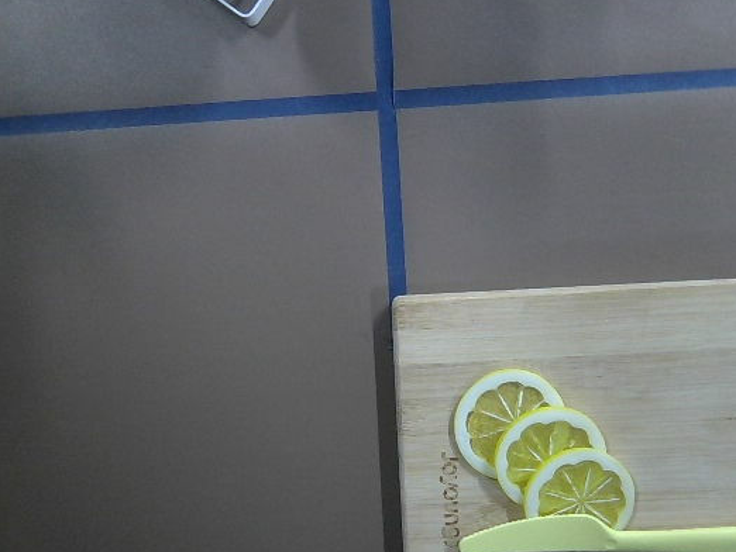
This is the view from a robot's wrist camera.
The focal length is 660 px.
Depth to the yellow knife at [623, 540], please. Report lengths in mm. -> roughly 338 mm
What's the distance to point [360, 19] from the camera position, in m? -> roughly 0.358 m
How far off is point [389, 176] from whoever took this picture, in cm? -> roughly 35.9 cm
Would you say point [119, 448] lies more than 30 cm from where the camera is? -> yes
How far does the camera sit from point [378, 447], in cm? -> roughly 36.1 cm
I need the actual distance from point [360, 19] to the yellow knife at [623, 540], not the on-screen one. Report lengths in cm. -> roughly 31.1 cm
